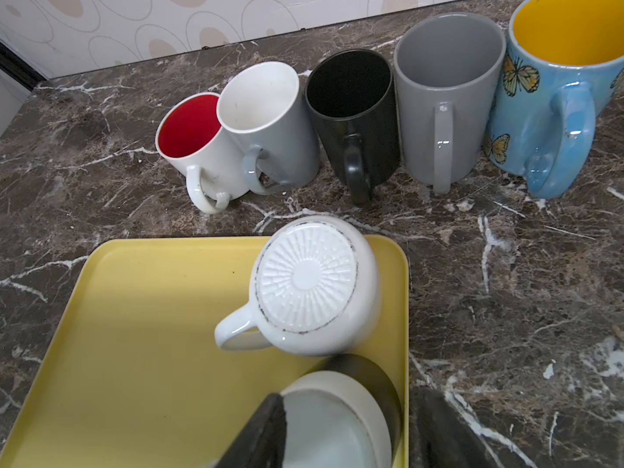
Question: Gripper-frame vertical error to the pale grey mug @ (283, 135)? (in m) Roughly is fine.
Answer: up: 0.05 meters

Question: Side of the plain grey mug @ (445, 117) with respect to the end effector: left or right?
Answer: right

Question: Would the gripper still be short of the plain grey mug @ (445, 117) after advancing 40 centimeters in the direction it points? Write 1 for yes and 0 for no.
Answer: 0

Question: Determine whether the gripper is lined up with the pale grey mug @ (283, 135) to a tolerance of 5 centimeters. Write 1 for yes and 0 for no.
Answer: 0

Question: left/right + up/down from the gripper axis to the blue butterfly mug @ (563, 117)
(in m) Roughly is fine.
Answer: right: 0.14 meters / up: 0.07 meters

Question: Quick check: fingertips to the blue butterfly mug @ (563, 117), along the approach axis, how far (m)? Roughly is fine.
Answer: 0.14 meters

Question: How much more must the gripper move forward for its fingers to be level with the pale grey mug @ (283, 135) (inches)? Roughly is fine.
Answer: 8 inches

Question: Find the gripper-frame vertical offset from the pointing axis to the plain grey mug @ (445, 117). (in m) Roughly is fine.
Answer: up: 0.07 meters

